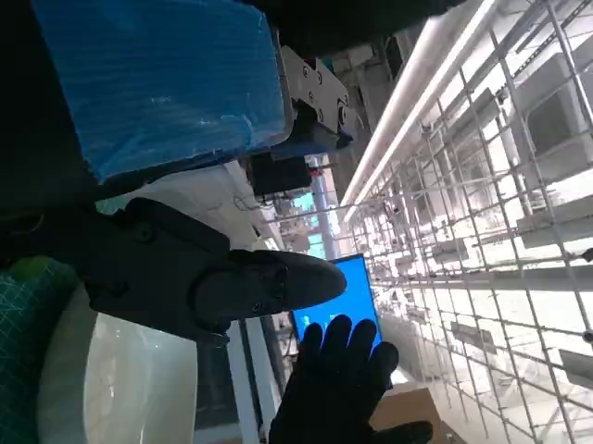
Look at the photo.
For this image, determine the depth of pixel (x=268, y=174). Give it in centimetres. Along the camera's viewing axis, pixel (x=268, y=174) is 241.3 centimetres out.
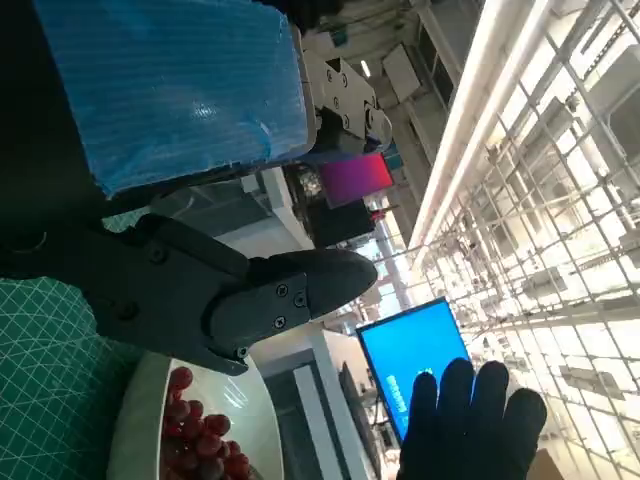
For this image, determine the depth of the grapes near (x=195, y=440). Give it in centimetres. Along the camera's viewing axis, the grapes near (x=195, y=440) is 31.8 centimetres out.
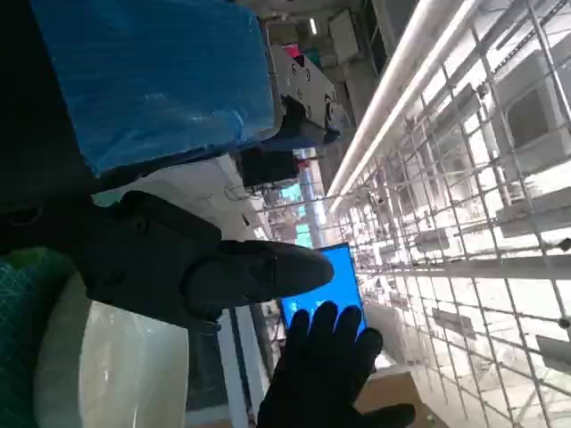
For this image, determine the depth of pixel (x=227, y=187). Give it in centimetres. Along the camera's viewing axis, pixel (x=227, y=187) is 241.9 centimetres out.
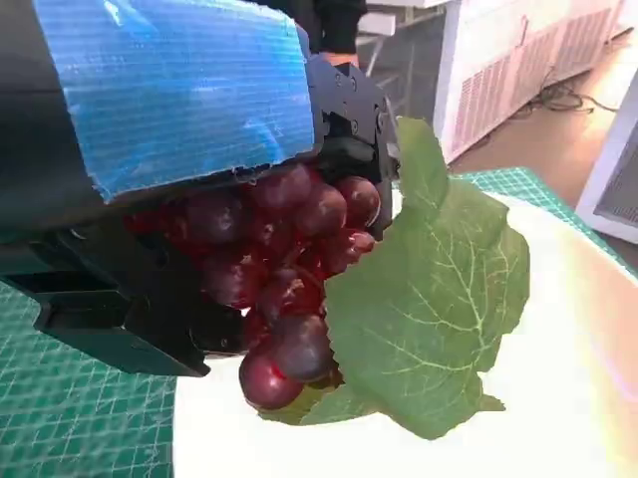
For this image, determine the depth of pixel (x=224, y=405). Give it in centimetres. Along the camera's viewing axis, pixel (x=224, y=405) is 19.2 centimetres out.
